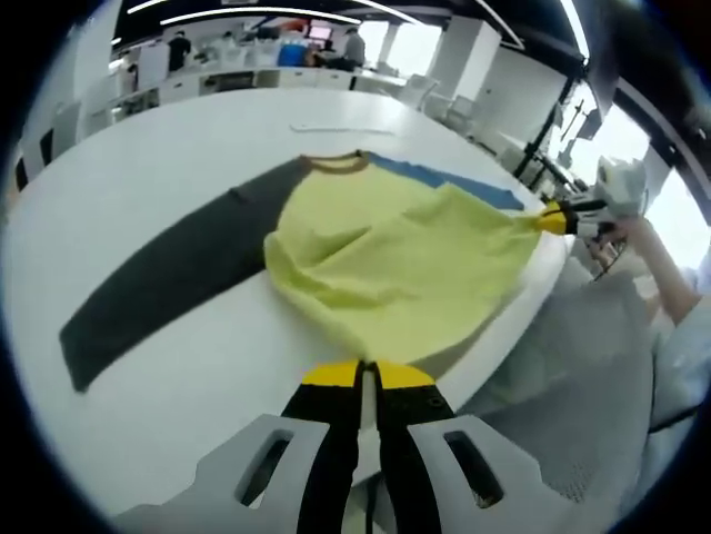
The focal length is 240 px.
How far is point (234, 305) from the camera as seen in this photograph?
188 millimetres

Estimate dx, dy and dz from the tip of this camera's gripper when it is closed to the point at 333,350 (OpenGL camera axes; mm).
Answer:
(-24, -24, -61)

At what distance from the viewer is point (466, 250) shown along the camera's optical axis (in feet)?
0.889

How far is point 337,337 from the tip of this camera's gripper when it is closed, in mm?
63

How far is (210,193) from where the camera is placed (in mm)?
272

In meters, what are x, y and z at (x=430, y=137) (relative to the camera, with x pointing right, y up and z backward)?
(0.219, 0.415, -0.694)

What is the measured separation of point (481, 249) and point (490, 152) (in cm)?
491.2

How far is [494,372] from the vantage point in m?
0.207

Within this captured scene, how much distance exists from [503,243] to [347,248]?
0.205 m

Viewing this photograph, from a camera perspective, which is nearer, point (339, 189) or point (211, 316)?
point (211, 316)

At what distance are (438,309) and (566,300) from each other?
1.105 ft

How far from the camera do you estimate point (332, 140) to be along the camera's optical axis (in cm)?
46.5

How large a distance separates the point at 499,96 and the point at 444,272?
5.121 metres

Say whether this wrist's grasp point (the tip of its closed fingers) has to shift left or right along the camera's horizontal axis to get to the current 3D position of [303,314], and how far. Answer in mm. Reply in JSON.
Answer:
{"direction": "left", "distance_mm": 51}

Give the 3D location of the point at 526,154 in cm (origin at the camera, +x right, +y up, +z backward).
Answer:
(73.0, 48.5, -80.6)

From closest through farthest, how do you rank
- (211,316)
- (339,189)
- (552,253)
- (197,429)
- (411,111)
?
(197,429) → (211,316) → (339,189) → (552,253) → (411,111)

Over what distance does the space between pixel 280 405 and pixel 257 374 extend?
3.1cm

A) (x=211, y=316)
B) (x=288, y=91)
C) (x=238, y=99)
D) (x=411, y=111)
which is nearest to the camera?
(x=211, y=316)

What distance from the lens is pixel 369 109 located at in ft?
2.468

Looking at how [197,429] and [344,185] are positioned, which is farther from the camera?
[344,185]

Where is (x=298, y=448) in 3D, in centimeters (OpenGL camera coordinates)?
(-1.8, -5.1, -4.7)

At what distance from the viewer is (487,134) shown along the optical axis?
12.626 ft

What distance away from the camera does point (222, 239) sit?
229 millimetres

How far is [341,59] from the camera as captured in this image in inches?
73.77

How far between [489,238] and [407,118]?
751mm

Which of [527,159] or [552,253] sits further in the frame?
[527,159]

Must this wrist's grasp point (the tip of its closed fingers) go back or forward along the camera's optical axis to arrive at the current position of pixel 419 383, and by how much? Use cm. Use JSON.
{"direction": "back", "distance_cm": 3.7}
